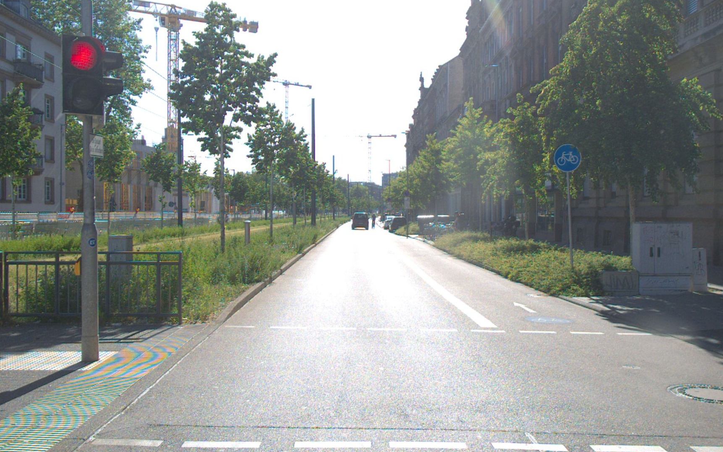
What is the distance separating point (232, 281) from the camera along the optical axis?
14.0 m

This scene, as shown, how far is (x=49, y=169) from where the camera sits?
54.9 metres

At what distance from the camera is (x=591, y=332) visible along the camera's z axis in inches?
374

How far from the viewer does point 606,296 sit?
13554 millimetres

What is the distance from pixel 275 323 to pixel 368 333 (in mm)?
1536

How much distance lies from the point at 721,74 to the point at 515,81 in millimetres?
27461

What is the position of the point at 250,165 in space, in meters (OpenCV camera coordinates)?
(-4.26, -2.22, 26.18)

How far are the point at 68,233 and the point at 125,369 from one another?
1137 inches

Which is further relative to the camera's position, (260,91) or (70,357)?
(260,91)

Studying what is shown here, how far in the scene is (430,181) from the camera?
54.3 metres

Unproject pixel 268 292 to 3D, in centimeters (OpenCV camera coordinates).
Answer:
(-186, 127, 1356)

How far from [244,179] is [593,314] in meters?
67.3

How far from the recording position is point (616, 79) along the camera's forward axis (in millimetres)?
15093

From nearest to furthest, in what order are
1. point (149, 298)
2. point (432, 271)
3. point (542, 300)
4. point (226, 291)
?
point (149, 298) < point (226, 291) < point (542, 300) < point (432, 271)

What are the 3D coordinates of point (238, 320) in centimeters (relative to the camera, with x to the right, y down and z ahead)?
(-181, 132, 1007)

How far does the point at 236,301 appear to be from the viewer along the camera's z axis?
11226 mm

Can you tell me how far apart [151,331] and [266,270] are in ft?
21.8

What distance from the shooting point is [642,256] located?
14.3 m

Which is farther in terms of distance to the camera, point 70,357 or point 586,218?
point 586,218

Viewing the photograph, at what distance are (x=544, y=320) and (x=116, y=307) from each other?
642cm

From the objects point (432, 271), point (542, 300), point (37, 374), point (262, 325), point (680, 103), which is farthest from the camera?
point (432, 271)

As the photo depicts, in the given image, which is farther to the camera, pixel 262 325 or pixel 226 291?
pixel 226 291

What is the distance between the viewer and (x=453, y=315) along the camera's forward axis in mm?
10839
